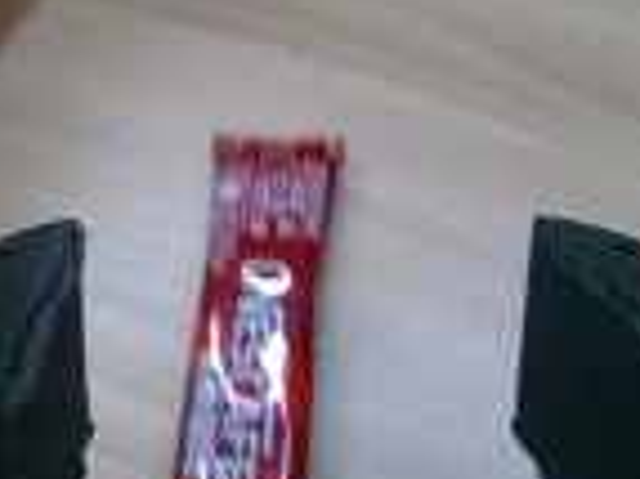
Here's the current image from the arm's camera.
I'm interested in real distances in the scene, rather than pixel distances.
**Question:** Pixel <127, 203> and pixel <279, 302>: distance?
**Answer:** 4.5 centimetres

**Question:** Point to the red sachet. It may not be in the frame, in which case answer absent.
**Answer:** <252, 445>

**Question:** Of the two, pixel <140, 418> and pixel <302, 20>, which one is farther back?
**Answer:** pixel <302, 20>

